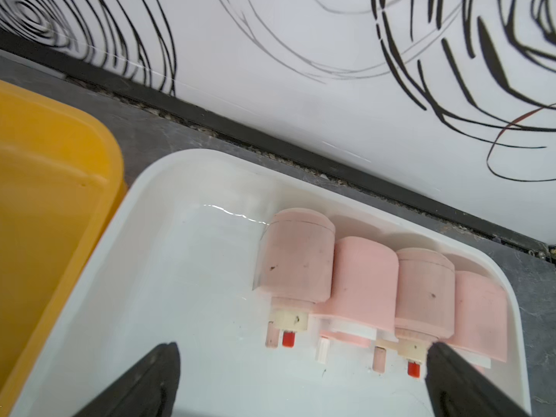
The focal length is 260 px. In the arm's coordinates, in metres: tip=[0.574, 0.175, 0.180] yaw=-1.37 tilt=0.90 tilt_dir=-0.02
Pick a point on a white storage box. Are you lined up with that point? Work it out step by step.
White storage box: pixel (165, 259)
Where the gripper would land if lowered straight down: (257, 338)
Gap right in the picture: about -0.087 m
Gap up in the picture: about 0.060 m
Picture right, in the arm's axes = (cos(yaw), sin(yaw)) = (cos(-1.37), sin(-1.37)) = (0.199, -0.980)
Picture up, in the arm's axes = (-sin(yaw), cos(yaw)) = (0.980, 0.199)
Move = gap right * picture right + gap up * picture up = -0.087 * (0.199, -0.980) + 0.060 * (0.980, 0.199) = (0.041, 0.097) m
Goal = tip + move = (0.574, 0.175) + (0.041, 0.097) = (0.615, 0.272) m
Distance to move = sqrt(0.041^2 + 0.097^2) = 0.105 m
Lined up (within 0.02 m)? 0.105 >= 0.02, so no
